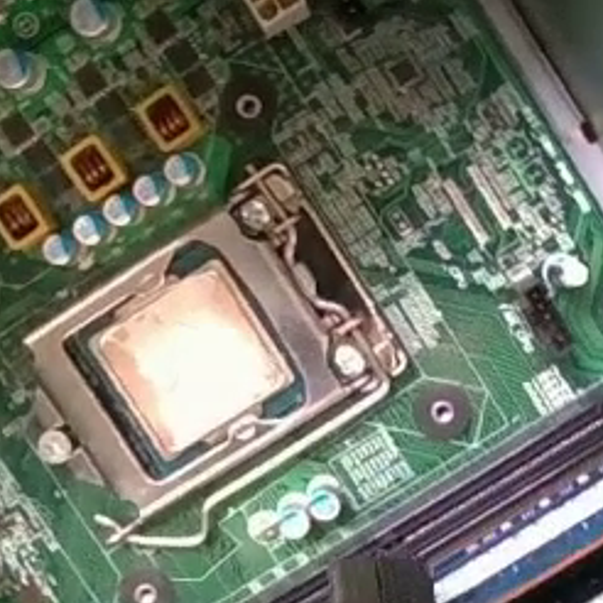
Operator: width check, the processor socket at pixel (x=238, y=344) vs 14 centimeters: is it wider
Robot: No
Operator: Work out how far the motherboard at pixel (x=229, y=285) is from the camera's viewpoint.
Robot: 19.7 centimeters
